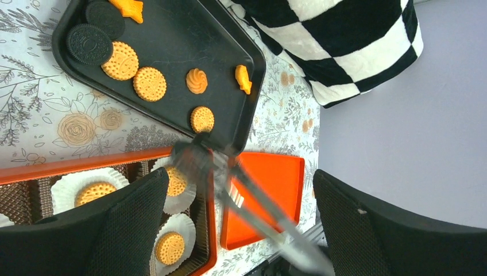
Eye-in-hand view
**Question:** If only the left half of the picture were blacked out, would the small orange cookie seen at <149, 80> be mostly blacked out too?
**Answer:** Yes.

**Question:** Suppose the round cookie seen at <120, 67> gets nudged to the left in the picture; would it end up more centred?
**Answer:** No.

